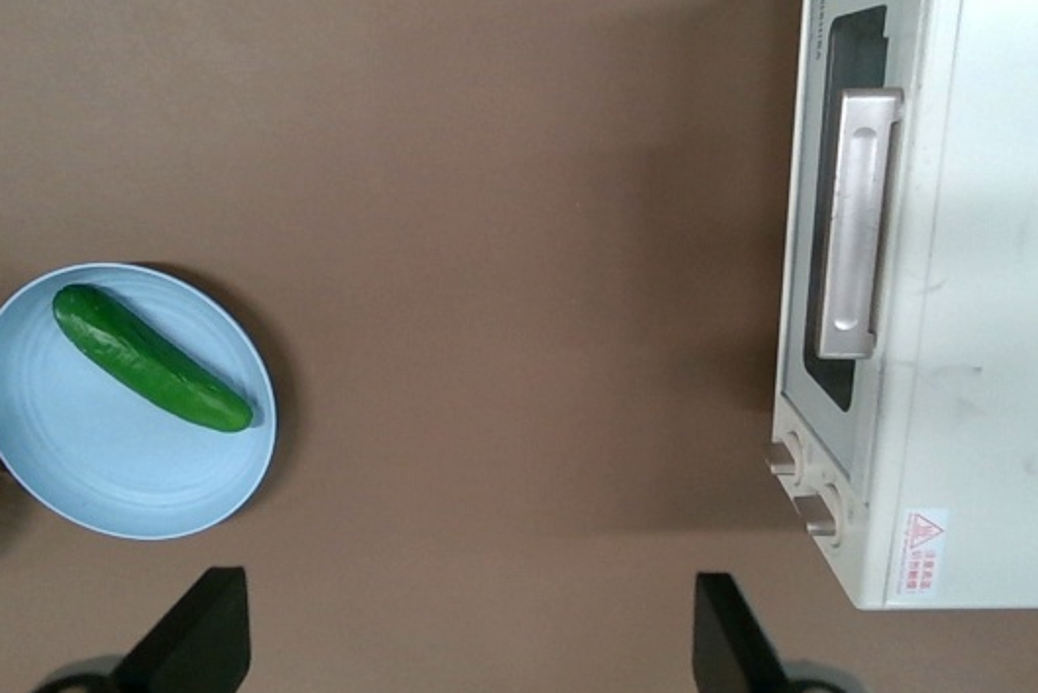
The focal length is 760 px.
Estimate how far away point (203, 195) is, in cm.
55.0
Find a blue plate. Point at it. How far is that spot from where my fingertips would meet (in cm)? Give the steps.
Where the fingertips would meet: at (485, 573), depth ≈ 15.5 cm
Blue plate: at (116, 464), depth ≈ 60.1 cm
Forward = object depth − fingertip depth = 60.1 − 15.5 = 44.6 cm
Right of the fingertips ≈ -32.3 cm
Down from the fingertips ≈ 6.8 cm
Straight-line distance = √(forward² + right² + down²) = √(44.6² + (-32.3)² + 6.8²) = 55.5 cm
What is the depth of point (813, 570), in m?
0.641
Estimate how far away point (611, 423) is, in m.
0.603
